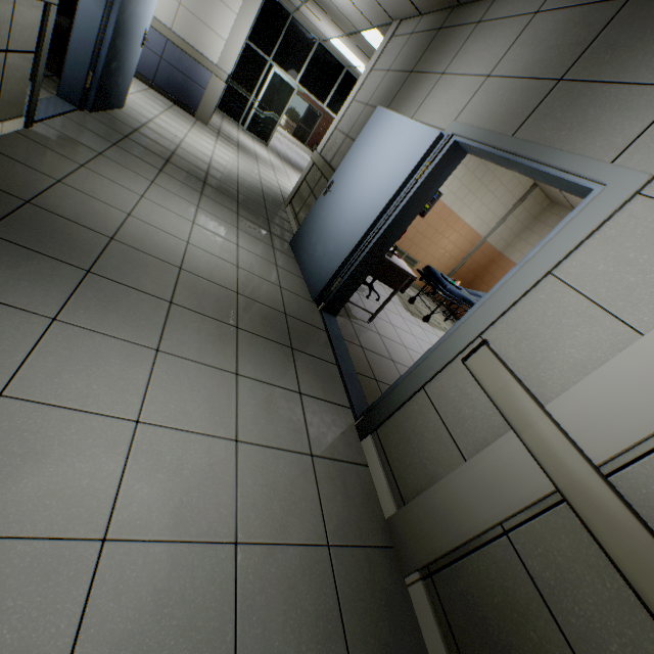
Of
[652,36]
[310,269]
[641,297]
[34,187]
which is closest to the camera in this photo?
[641,297]

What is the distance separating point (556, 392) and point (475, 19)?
12.5 feet

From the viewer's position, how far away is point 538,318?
5.65 feet

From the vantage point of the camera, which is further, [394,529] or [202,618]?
[394,529]

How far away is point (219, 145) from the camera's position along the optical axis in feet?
22.4

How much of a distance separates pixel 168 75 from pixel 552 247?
27.6 feet

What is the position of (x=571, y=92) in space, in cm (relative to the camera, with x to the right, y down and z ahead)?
(154, -147, 205)

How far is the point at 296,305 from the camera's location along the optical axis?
347 centimetres

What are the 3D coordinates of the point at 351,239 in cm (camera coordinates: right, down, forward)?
(26, -93, 348)

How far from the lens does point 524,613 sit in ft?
4.39

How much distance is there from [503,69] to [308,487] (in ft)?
11.3

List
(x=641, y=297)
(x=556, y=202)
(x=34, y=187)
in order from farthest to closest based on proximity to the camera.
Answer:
(x=556, y=202), (x=34, y=187), (x=641, y=297)

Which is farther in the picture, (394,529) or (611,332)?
(394,529)

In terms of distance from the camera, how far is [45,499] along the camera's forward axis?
1141 millimetres

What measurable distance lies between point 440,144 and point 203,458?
3082mm

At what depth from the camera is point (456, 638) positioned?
1.50 meters

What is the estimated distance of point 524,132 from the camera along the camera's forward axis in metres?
2.24

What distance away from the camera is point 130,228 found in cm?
266

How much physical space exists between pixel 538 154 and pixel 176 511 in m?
2.78

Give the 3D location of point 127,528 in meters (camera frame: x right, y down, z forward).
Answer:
(-0.74, 0.75, 1.22)

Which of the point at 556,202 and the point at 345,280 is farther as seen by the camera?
the point at 556,202

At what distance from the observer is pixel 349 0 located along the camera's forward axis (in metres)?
5.59

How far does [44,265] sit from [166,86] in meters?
7.23
